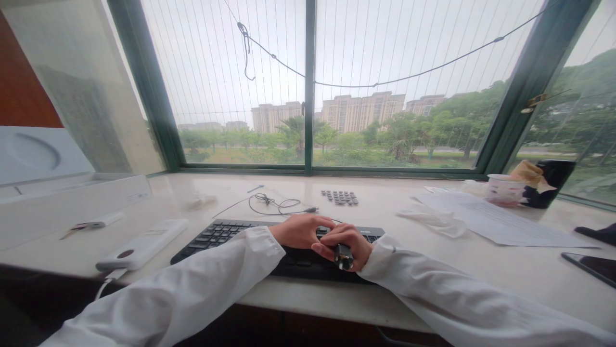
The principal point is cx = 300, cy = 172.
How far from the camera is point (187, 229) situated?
38.4 cm

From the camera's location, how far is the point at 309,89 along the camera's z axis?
72.0cm

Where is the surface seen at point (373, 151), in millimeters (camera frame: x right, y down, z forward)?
(2723, -1058, 5539)

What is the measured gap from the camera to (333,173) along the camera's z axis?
0.902 metres

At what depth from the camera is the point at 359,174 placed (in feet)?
2.912

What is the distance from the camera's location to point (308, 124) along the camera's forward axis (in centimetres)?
79.3

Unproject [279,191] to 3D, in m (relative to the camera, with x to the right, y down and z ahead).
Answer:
(-0.089, 0.109, 0.654)

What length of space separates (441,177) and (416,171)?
0.136 metres

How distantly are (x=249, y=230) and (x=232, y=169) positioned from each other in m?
0.884

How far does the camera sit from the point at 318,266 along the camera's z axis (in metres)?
0.259

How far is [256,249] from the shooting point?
239 mm

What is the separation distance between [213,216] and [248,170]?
24.71 inches

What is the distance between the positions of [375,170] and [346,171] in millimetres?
167

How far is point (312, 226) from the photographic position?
0.303m

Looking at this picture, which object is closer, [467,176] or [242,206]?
[242,206]

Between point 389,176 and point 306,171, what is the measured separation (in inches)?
19.02

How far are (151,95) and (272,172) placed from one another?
2.888 feet

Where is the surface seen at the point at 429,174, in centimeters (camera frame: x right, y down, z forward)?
(74.2, 1.6, 85.2)

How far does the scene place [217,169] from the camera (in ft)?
3.531
